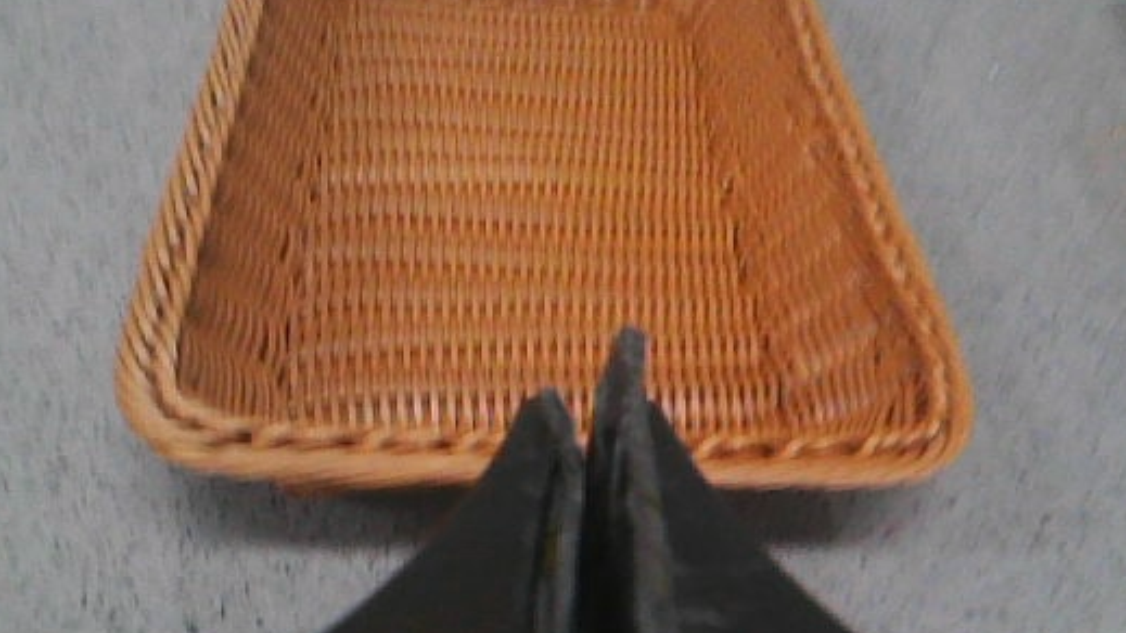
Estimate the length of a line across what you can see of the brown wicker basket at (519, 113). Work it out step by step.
Real size ≈ 24.1 cm
Edges: (173, 175), (881, 172)
Size in the image = √((881 − 173)² + (175 − 172)²) = 708 px
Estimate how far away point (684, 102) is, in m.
0.493
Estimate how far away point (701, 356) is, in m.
0.381
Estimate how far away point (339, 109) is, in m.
0.455
